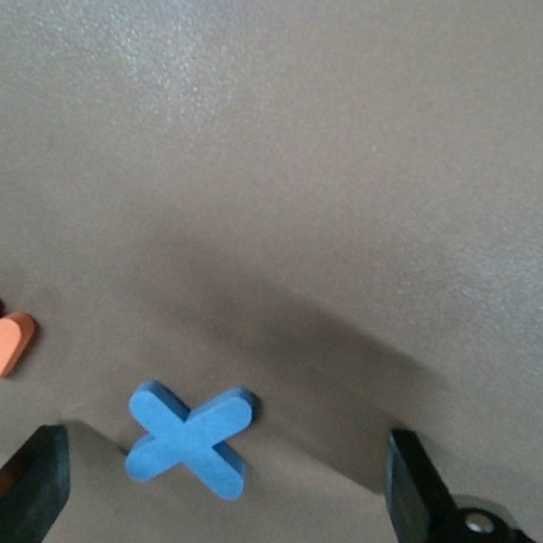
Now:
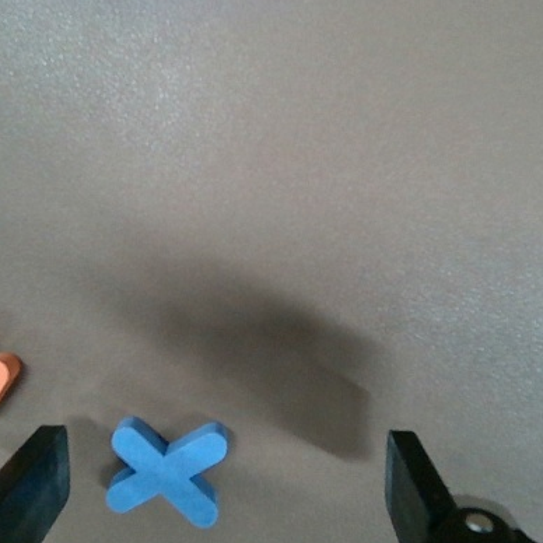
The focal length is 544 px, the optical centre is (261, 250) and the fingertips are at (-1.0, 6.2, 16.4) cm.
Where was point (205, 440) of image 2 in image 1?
[228, 405]
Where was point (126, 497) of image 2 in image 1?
[146, 465]
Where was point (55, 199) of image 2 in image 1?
[71, 160]
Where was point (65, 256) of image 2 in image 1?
[79, 212]
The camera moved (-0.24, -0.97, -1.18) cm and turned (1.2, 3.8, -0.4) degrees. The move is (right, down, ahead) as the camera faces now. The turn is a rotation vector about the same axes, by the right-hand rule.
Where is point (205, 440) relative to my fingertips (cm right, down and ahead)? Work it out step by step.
Match in image 1: (228, 405)
Lens distortion: small
Corrected for the turn = (228, 405) rotated by (-1.2, -3.8, 0.4) degrees = (190, 418)
Disparity in y = 418 - 440 = -22 px
Pixels from centre = 418 - 250 = 168 px
Depth = (focal length * move down - pixels from centre * move ahead) / disparity = (544 * (-0.97) - 168 * (-1.18)) / (-22) = (-527.68 - (-198.24)) / (-22) = -329.44 / (-22) = 15.0 cm
Right of the camera = (x - centre x) * depth / focal length = (205 - 261) * 15.0 / 544 = -1.5 cm
Down from the camera = (y - centre y) * depth / focal length = (440 - 250) * 15.0 / 544 = 5.2 cm
From the fingertips = (right, down, depth) - fingertips = (-1.5, 5.2, 15.0) - (-1.0, 6.2, 16.4) = (-0.5, -1.0, -1.4) cm
Between the fingers? maybe
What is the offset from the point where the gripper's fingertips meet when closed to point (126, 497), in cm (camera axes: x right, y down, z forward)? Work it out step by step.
Match in image 1: (146, 465)
Lens distortion: small
Corrected for the turn = (146, 465) rotated by (-1.2, -3.8, 0.4) degrees = (105, 481)
Disparity in x = 105 - 126 = -21 px
Pixels from centre = 105 - 261 = -156 px
Depth = (focal length * move right - pixels from centre * move ahead) / disparity = (544 * (-0.24) - (-156) * (-1.18)) / (-21) = (-130.56 - 184.08) / (-21) = -314.64 / (-21) = 15.0 cm
Right of the camera = (x - centre x) * depth / focal length = (126 - 261) * 15.0 / 544 = -3.7 cm
Down from the camera = (y - centre y) * depth / focal length = (497 - 250) * 15.0 / 544 = 6.8 cm
From the fingertips = (right, down, depth) - fingertips = (-3.7, 6.8, 15.0) - (-1.0, 6.2, 16.4) = (-2.7, 0.6, -1.4) cm
Between the fingers? maybe
